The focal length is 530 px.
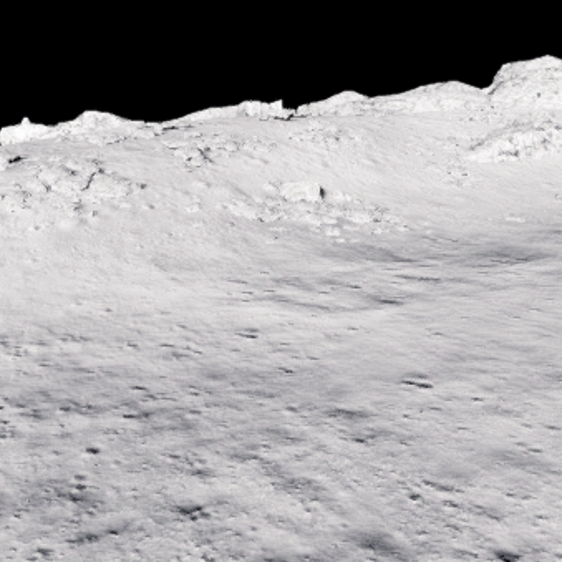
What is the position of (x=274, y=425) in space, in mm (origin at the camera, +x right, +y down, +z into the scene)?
(-124, 3514, 12744)

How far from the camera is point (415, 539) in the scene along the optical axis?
8.94 m

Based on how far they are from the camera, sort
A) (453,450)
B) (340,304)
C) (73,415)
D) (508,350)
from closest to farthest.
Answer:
(453,450) < (73,415) < (508,350) < (340,304)

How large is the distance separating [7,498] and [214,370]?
251 inches

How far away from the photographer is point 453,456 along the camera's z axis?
11.0 m

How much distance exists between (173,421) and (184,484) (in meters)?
2.63

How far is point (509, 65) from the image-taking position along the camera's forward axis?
69.3m

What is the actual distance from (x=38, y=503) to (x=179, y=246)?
18.0m

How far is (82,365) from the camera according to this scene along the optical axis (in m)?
17.3

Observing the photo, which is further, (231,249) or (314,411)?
(231,249)

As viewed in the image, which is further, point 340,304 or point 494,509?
point 340,304

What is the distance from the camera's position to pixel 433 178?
40548 mm

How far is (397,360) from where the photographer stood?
15.6 metres

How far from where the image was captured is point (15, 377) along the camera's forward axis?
1692 cm

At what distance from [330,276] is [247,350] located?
8313 millimetres

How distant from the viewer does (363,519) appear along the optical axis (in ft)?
31.2

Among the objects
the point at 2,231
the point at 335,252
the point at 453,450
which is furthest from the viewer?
the point at 2,231

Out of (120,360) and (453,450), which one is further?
(120,360)

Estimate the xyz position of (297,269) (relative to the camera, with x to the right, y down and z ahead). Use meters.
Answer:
(0.88, -0.51, 25.40)

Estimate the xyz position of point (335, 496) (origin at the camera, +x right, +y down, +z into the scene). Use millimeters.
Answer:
(1099, 4256, 10173)

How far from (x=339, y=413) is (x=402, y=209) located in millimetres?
23698

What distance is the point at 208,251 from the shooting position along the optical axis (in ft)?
89.9

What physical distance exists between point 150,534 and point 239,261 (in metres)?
17.8
